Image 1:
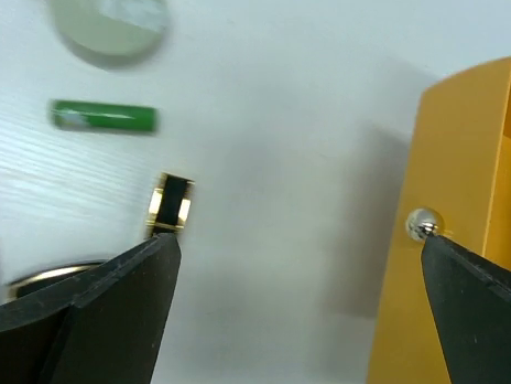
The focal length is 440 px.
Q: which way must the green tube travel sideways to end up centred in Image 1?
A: Right.
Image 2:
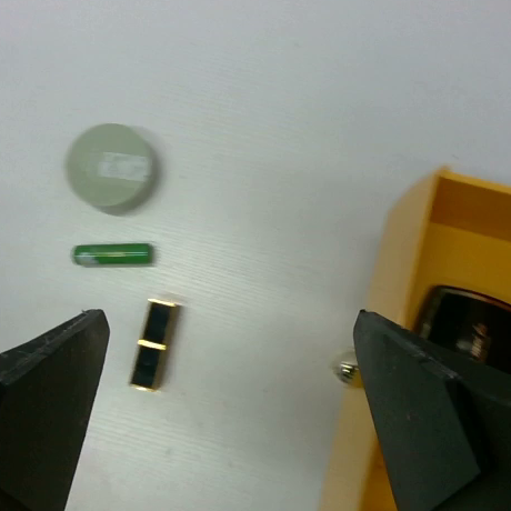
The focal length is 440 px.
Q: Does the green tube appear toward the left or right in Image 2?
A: Left.
